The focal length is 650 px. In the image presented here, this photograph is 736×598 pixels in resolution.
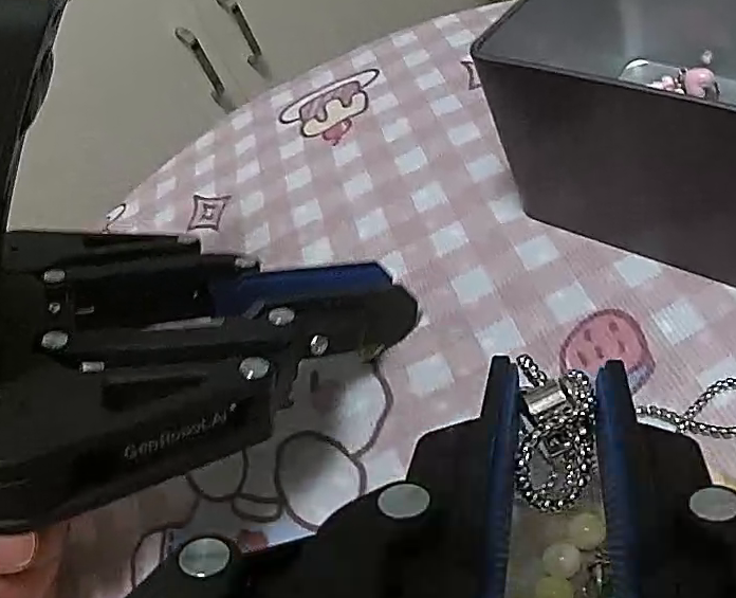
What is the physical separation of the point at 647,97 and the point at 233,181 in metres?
0.213

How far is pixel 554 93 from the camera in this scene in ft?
0.531

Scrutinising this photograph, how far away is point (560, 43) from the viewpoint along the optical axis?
0.667 ft

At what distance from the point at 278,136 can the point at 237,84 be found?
52.5 centimetres

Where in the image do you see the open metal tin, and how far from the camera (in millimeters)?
(725,205), 148 millimeters

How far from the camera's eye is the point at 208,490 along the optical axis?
0.685ft

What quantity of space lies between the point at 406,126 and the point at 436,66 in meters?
0.043

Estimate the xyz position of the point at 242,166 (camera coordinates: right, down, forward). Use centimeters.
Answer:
(-6.3, -6.2, 31.2)

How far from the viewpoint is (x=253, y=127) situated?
0.330 meters

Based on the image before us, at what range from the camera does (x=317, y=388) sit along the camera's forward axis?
0.215m

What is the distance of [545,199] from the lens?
0.205 m

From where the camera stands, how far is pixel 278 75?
0.832m

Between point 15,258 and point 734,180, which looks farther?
point 15,258

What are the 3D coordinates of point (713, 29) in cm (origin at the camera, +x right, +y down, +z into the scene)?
(12.5, -10.0, 20.3)

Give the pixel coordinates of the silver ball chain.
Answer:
(555, 449)

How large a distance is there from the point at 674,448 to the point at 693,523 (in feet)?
0.062

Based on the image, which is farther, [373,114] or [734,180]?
[373,114]

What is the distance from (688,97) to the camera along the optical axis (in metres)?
0.131

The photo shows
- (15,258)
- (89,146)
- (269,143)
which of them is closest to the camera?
(15,258)
